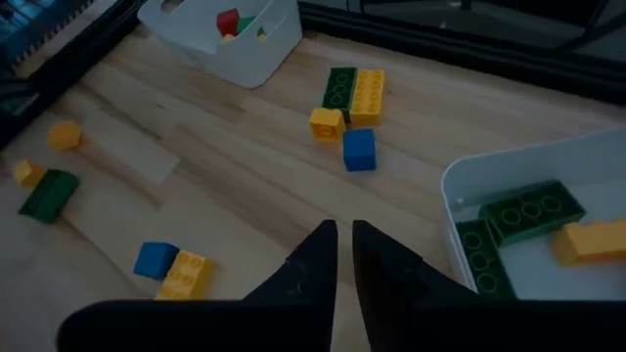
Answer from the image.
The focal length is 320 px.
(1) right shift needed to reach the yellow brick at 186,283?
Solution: no
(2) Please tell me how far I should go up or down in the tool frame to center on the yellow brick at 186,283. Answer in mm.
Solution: down 134 mm
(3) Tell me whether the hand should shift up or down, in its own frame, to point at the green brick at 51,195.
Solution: down
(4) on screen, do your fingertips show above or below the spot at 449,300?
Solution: above
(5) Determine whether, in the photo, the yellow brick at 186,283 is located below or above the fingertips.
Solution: below
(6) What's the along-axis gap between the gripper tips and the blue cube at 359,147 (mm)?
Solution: 200 mm
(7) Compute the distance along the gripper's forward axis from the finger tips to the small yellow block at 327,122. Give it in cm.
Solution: 22.9 cm
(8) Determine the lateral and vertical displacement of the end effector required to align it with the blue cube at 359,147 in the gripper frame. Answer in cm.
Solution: right 3.1 cm / down 2.4 cm
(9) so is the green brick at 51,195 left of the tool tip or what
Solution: yes
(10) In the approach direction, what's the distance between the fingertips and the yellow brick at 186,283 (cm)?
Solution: 13.9 cm
